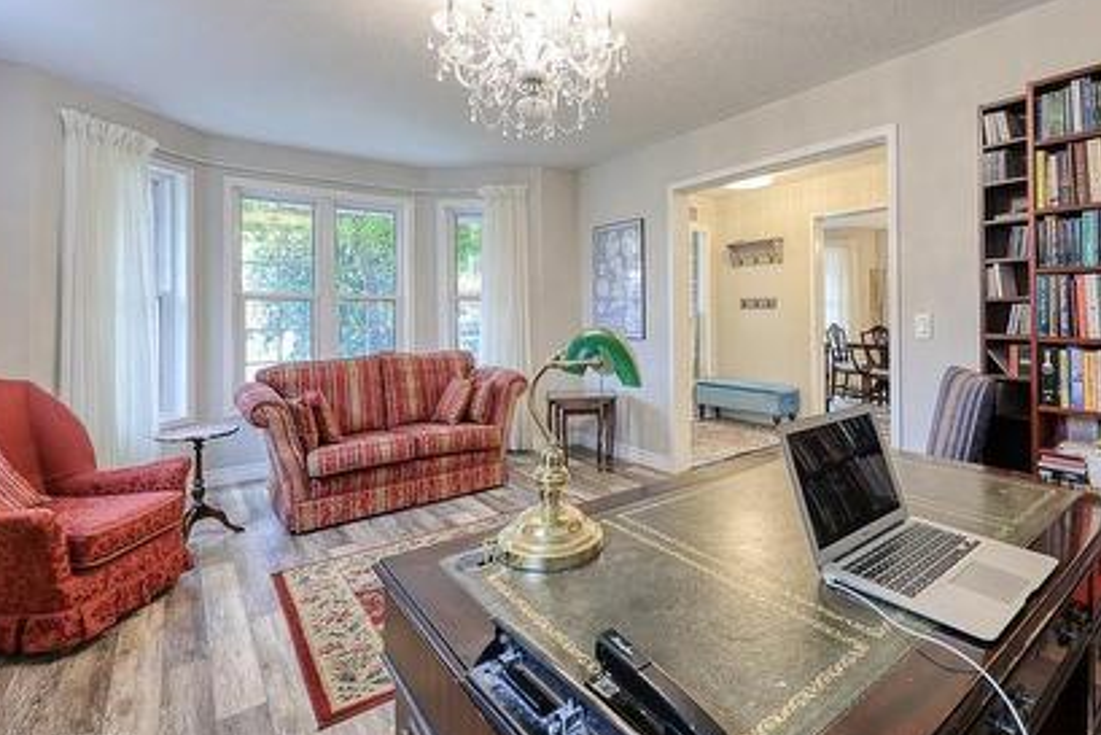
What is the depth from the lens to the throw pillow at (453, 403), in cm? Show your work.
Edge pixels: (462, 376), (446, 424)
Real span across the line of sight ≈ 35.4 cm
Span in pixels = √((462 - 446)² + (424 - 376)²) = 51 px
Focal length ≈ 580 px
Distance = focal length × real span / span in pixels = 580 × 35.4 / 51 = 402.6 cm
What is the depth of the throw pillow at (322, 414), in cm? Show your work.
Edge pixels: (311, 389), (332, 443)
Real span across the line of sight ≈ 35.2 cm
Span in pixels = √((332 - 311)² + (443 - 389)²) = 58 px
Distance = focal length × real span / span in pixels = 580 × 35.2 / 58 = 352.0 cm
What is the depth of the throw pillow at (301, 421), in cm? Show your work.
Edge pixels: (295, 397), (313, 450)
Real span across the line of sight ≈ 32.0 cm
Span in pixels = √((313 - 295)² + (450 - 397)²) = 56 px
Distance = focal length × real span / span in pixels = 580 × 32.0 / 56 = 331.4 cm
